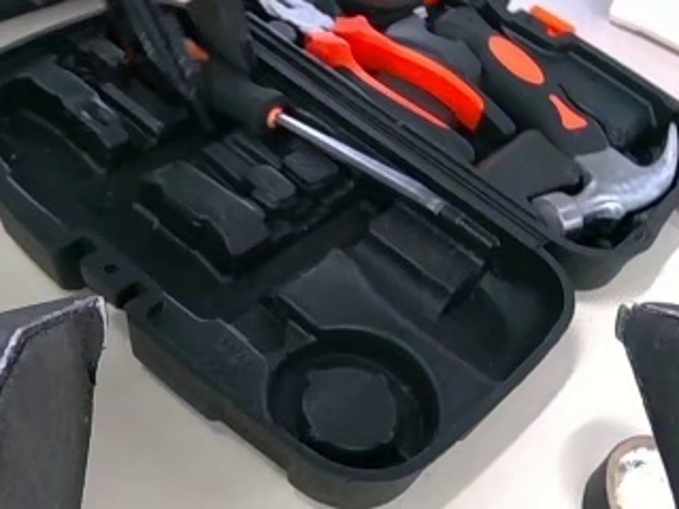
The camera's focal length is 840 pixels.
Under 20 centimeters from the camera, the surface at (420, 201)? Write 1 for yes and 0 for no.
0
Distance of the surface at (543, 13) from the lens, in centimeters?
44.0
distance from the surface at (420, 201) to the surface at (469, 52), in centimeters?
10.6
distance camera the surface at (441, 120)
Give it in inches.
14.9
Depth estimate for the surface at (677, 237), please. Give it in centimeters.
37.1
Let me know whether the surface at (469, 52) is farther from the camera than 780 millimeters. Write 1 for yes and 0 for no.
0
